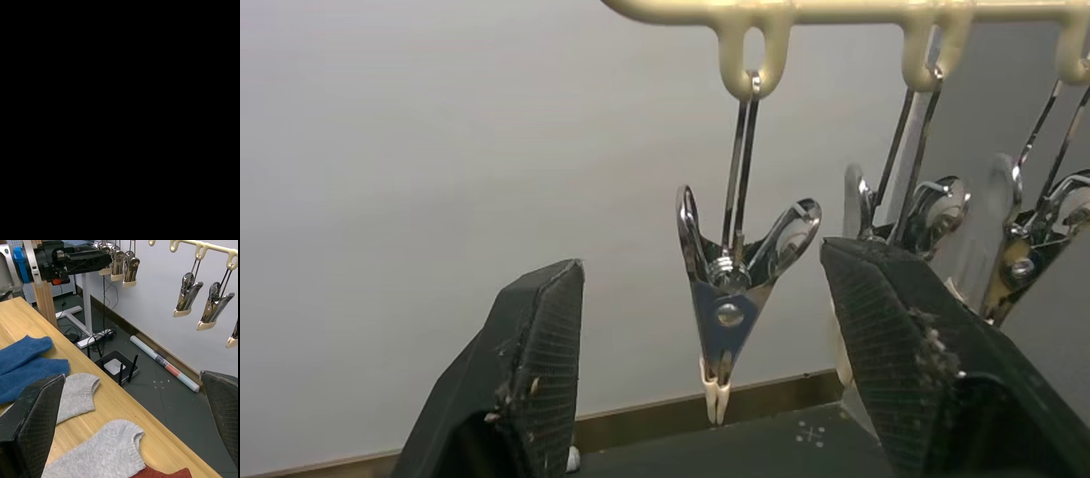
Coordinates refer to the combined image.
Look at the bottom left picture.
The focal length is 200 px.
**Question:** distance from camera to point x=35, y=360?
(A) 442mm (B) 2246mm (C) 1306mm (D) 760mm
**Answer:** A

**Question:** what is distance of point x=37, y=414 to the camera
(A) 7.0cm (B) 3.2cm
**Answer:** A

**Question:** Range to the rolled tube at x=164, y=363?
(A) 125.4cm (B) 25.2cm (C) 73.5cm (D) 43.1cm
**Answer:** A

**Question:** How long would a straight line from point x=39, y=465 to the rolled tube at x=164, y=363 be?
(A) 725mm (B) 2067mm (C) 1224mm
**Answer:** C

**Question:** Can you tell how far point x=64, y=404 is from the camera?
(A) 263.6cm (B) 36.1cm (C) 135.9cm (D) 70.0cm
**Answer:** B

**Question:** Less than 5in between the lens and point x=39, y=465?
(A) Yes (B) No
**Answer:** A

